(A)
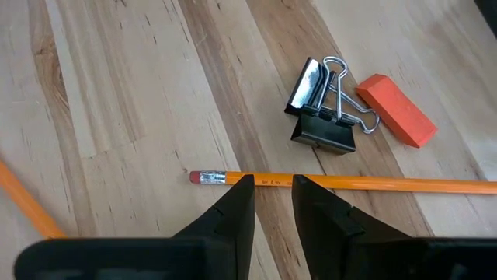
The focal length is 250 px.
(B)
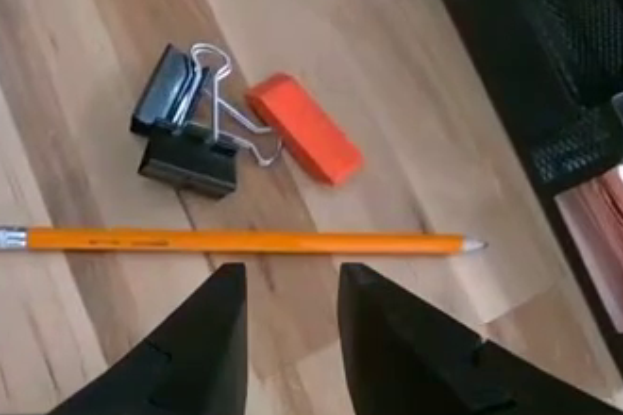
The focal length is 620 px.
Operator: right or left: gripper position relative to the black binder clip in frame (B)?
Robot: right
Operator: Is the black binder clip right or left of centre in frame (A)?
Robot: right
